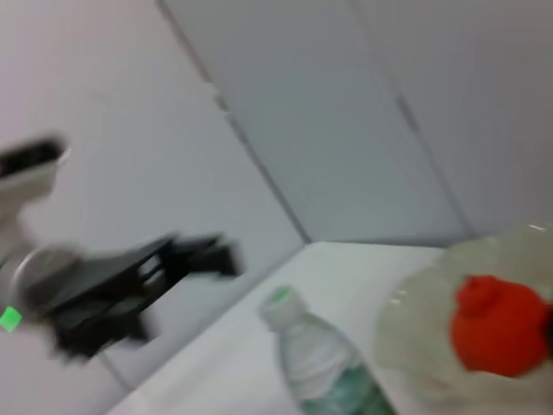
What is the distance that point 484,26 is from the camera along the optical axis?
479 millimetres

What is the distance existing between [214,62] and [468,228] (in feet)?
1.629

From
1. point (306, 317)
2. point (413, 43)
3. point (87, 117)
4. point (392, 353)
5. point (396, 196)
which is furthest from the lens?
point (87, 117)

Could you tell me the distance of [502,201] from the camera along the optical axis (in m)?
0.581

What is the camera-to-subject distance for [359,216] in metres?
0.824

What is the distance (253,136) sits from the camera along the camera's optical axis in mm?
935

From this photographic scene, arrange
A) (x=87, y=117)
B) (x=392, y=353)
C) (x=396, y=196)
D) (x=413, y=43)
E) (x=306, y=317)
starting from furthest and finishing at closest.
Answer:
(x=87, y=117) > (x=396, y=196) > (x=413, y=43) > (x=392, y=353) > (x=306, y=317)

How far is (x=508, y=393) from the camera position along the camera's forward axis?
0.394 m

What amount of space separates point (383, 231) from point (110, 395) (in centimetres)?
51.7

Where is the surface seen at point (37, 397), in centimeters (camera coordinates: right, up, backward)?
(-36.8, -29.3, -82.5)

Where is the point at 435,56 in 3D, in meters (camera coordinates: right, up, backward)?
(0.162, 0.153, -0.539)

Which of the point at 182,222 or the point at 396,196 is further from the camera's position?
the point at 182,222

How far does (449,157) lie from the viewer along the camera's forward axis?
1.978 ft

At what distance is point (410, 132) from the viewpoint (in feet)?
2.065

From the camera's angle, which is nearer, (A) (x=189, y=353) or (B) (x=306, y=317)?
(B) (x=306, y=317)

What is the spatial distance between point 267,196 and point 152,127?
24.2cm

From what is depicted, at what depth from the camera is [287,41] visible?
71.0cm

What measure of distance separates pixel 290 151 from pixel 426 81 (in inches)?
13.29

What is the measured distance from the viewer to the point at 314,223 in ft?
3.132

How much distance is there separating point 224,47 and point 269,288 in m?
0.410

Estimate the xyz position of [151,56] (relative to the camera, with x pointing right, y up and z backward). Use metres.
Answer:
(-0.211, 0.257, -0.901)

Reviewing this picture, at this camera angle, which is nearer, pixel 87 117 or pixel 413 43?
pixel 413 43

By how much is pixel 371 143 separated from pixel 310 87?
11.8 centimetres
